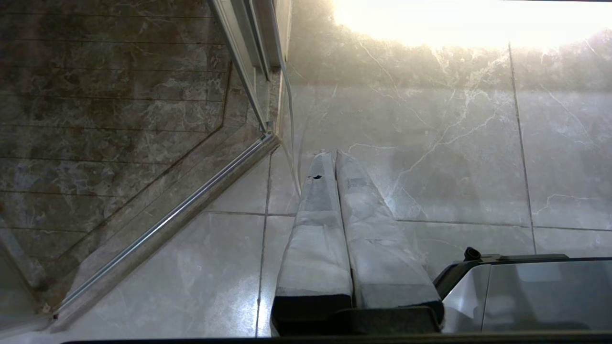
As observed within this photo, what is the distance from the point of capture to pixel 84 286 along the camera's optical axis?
62.6 cm

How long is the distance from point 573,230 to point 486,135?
26.9 centimetres

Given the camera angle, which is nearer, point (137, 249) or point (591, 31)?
point (137, 249)

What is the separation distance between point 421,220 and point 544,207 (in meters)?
0.27

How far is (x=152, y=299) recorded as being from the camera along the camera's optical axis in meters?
0.64

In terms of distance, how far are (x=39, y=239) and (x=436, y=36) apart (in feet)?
3.42

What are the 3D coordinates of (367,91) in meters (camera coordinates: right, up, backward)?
(0.151, 0.211, -0.757)

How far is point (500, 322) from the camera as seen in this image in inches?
16.09

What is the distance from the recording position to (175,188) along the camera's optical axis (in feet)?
2.20

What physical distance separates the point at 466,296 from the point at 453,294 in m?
0.02

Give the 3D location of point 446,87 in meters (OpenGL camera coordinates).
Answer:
(0.345, 0.224, -0.756)

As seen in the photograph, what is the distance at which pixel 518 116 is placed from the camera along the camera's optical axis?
734 millimetres

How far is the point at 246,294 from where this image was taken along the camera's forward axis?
64.3cm

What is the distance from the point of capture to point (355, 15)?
2.652ft

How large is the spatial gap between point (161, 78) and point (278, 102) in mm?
302

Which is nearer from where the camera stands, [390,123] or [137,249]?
[137,249]

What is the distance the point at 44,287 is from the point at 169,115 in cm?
44.7

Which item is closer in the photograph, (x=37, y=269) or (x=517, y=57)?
(x=37, y=269)

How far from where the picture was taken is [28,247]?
26.44 inches

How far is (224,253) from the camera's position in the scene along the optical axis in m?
0.66

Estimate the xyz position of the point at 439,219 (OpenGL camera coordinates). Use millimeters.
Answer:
(294, -89, -681)
